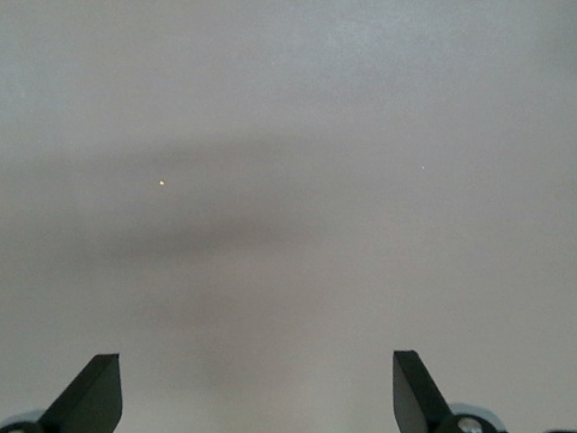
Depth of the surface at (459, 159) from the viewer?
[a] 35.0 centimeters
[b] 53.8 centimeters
b
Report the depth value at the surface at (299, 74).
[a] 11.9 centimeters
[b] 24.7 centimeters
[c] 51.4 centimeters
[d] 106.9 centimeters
c
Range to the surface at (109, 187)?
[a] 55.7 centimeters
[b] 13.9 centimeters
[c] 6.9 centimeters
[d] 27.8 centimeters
a
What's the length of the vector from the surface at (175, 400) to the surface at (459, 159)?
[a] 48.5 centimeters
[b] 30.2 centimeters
a
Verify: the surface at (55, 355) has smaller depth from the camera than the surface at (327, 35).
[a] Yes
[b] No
b
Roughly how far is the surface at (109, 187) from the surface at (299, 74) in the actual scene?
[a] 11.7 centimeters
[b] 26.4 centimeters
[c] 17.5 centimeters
b
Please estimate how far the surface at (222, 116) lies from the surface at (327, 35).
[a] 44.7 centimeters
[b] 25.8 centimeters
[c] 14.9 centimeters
c
